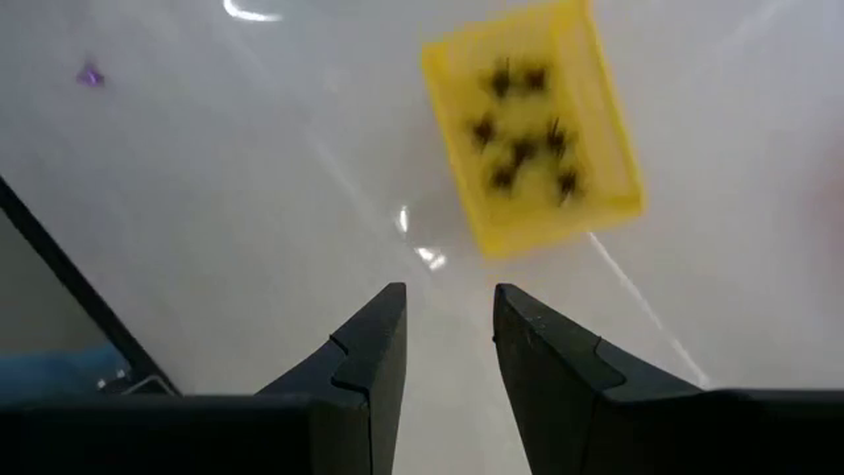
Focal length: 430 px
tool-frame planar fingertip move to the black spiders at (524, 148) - right: 0.071 m; up: 0.003 m
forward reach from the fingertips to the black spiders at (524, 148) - 0.241 m
